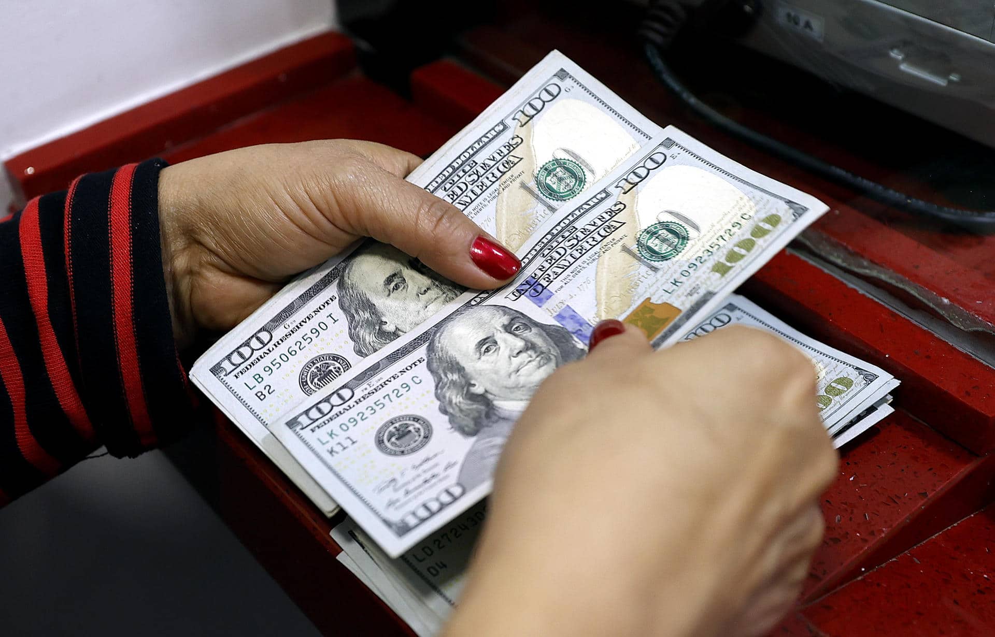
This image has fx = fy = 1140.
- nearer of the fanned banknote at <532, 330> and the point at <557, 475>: point at <557, 475>
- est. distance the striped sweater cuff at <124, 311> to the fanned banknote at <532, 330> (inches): 4.5
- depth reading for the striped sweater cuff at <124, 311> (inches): 12.7
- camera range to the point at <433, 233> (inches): 12.6
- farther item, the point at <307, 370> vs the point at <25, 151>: point at <25, 151>
